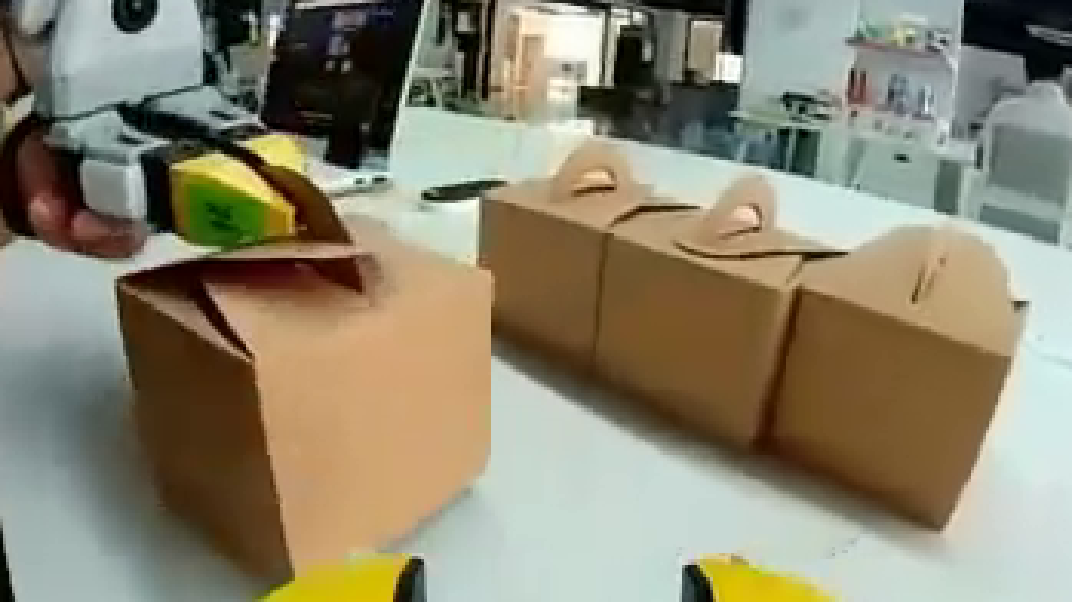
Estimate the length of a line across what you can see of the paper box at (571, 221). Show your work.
True span ~ 12.7 cm
Opposite edges: (504, 332), (616, 149)
Span in pixels = sqrt((616 - 504)**2 + (332 - 149)**2) = 215 px
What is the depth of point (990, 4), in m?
4.156
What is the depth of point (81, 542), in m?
0.174
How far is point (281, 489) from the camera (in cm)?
15.6
